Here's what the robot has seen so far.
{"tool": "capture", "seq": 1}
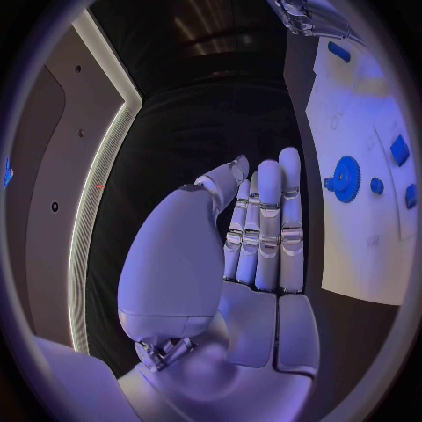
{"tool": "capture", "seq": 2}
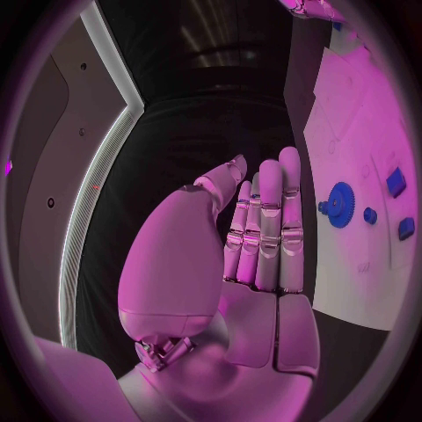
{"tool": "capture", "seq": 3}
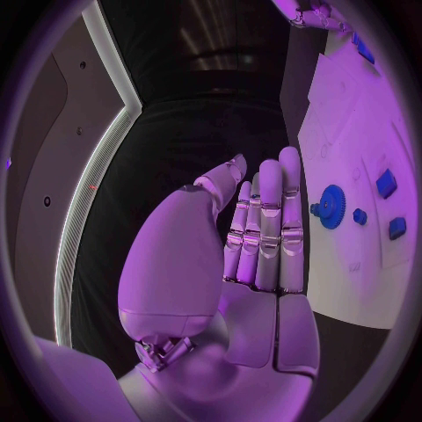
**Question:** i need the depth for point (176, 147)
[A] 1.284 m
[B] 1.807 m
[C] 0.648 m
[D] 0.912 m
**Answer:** D

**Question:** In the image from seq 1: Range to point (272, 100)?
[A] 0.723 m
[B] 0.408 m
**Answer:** A

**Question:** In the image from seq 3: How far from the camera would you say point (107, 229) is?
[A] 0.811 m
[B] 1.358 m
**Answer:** A

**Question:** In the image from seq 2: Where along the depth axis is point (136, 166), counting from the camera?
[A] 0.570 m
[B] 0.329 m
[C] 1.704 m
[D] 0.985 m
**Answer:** D

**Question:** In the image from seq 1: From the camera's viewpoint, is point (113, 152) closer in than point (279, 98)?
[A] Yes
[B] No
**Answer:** B

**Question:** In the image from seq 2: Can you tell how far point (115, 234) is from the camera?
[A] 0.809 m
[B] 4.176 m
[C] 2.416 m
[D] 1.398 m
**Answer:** A

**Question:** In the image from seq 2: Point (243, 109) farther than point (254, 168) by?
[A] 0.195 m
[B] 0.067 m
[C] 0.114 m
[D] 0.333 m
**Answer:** A

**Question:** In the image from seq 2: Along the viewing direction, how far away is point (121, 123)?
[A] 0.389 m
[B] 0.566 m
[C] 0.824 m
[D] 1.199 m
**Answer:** D

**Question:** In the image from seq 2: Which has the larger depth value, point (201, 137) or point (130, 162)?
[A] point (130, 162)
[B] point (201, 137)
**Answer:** A

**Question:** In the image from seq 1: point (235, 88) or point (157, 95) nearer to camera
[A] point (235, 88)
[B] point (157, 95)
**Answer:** A

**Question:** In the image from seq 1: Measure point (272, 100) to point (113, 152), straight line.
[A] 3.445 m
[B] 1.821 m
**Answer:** B

